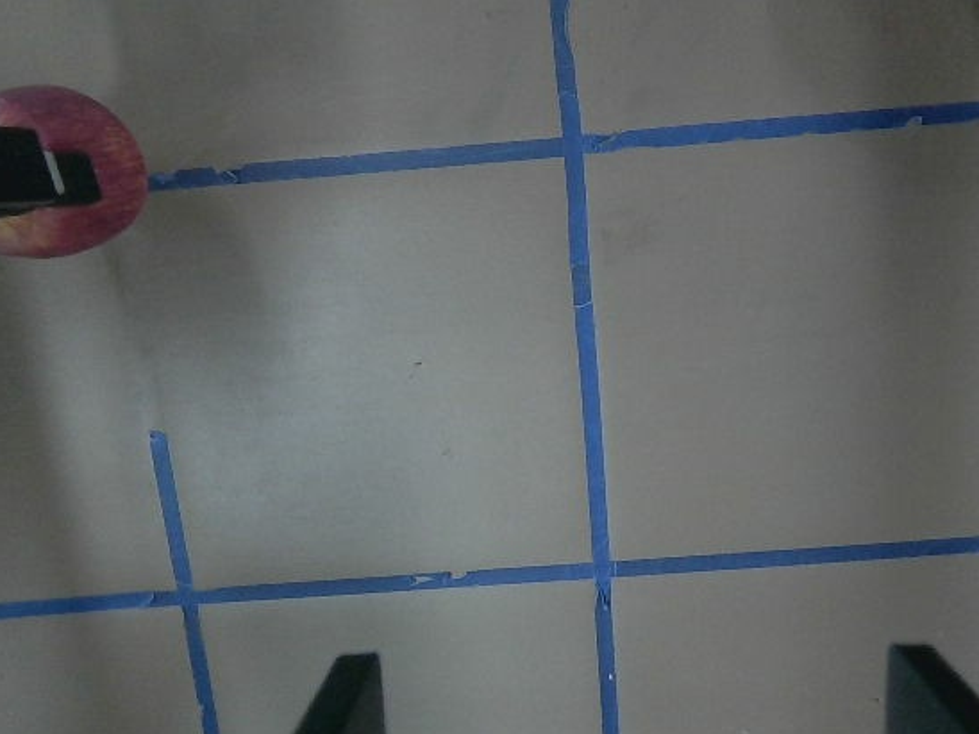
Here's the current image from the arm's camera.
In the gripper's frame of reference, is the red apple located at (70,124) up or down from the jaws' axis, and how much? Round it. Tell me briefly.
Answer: It's 0.14 m up in the gripper's frame.
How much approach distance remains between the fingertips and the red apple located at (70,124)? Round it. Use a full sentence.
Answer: Depth-wise, along the approach, the red apple located at (70,124) lies in front of the fingers by 0.23 m.
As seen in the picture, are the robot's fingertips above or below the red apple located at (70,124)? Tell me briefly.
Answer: The robot's fingertips appear below the red apple located at (70,124) in the picture.
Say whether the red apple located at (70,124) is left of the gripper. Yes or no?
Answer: Yes.
